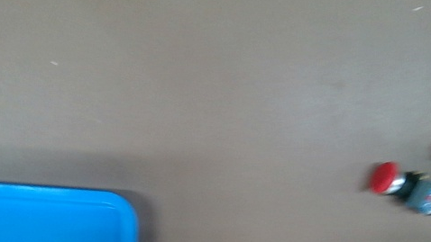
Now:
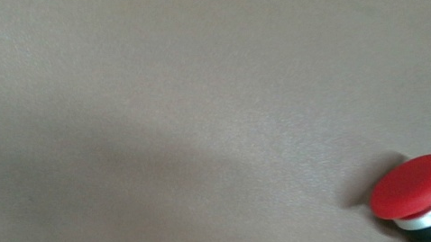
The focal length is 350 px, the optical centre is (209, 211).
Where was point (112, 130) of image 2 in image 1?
[261, 198]
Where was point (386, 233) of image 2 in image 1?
[383, 194]
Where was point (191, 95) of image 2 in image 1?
[285, 174]
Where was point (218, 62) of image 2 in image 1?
[291, 158]
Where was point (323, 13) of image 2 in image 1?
[324, 123]
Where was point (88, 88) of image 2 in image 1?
[247, 187]
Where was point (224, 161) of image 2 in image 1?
[306, 192]
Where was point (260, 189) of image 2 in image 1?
[324, 197]
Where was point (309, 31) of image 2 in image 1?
[321, 132]
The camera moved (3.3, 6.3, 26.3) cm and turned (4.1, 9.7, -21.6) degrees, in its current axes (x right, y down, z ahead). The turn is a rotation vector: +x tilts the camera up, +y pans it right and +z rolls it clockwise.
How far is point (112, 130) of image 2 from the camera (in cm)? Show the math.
Same point in image 1: (261, 198)
Lens distortion: small
Corrected for the turn = (261, 198) rotated by (-4.1, -9.7, 21.6) degrees = (199, 231)
Parallax in y = 231 - 130 = 101 px
Pixels from centre = 231 - 211 = 20 px
Depth = (focal length × move down - pixels from centre × move ahead) / parallax = (350 × 6.3 - 20 × 26.3) / 101 = (2205 - 526) / 101 = 1679 / 101 = 16.6 cm
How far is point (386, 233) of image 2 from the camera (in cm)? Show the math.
Same point in image 1: (383, 194)
Lens distortion: small
Corrected for the turn = (383, 194) rotated by (-4.1, -9.7, 21.6) degrees = (306, 270)
Parallax in x = 306 - 386 = -80 px
Pixels from centre = 306 - 209 = 97 px
Depth = (focal length × move right - pixels from centre × move ahead) / parallax = (350 × 3.3 - 97 × 26.3) / (-80) = (1155 - 2551.1) / (-80) = -1396.1 / (-80) = 17.5 cm
